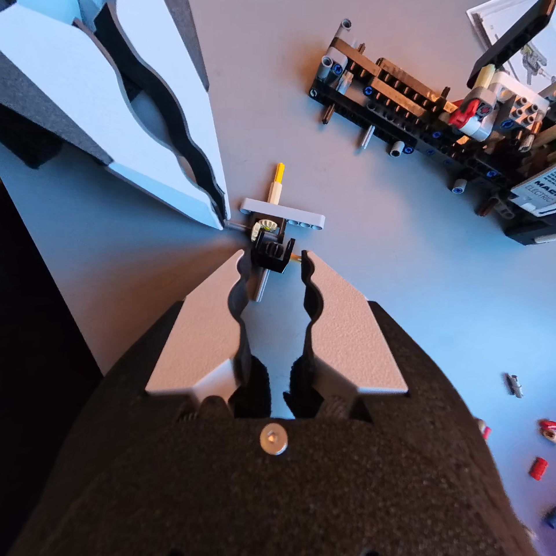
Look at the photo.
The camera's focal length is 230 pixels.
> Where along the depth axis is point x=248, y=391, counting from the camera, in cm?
roughly 14.8 centimeters
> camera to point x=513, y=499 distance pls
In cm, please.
roughly 17.0 centimeters
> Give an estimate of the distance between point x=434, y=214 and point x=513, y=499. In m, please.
roughly 0.216 meters
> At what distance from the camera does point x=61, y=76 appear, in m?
roughly 0.076 meters
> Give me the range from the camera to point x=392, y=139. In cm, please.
roughly 17.1 centimeters
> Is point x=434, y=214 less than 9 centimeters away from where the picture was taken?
no
